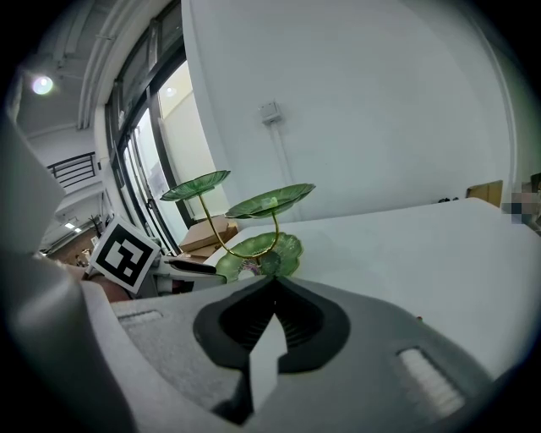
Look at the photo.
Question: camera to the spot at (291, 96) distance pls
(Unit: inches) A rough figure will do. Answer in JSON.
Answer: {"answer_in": 17}

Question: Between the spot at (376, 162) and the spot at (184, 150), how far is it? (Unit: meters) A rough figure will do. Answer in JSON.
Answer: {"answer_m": 1.51}

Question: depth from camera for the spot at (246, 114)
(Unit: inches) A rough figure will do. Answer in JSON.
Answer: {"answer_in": 20}

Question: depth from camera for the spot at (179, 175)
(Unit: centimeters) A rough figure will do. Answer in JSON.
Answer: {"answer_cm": 120}

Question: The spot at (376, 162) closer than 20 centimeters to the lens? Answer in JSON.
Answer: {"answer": false}

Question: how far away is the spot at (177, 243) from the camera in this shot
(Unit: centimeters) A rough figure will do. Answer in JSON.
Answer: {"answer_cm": 171}

